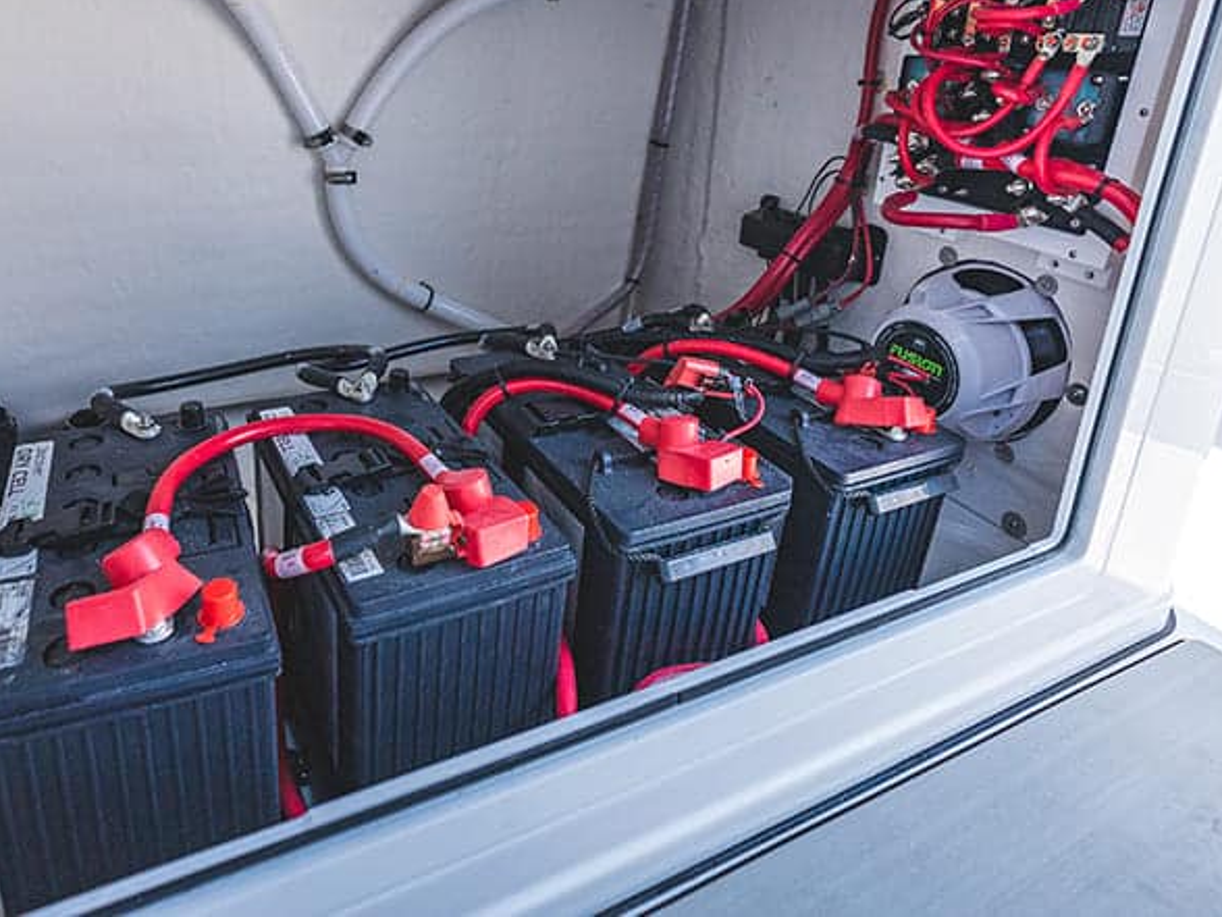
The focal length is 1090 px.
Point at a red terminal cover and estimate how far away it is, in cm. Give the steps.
Pixel: (131, 593)
Edge pixels: (69, 645), (179, 549)
Size in pixels = √((179 − 69)² + (645 − 549)²) = 146 px
Actual size ≈ 8.5 cm
Depth = focal length × actual size ÷ size in pixels = 1090 × 8.5 ÷ 146 = 63.5 cm
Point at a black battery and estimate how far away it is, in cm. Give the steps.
Pixel: (404, 616)
Edge pixels: (341, 400), (445, 753)
Size in pixels = √((445 − 341)² + (753 − 400)²) = 368 px
Actual size ≈ 25.3 cm
Depth = focal length × actual size ÷ size in pixels = 1090 × 25.3 ÷ 368 = 74.9 cm
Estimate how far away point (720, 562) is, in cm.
81.9
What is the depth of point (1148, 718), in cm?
72.8
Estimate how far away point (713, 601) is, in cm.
84.9
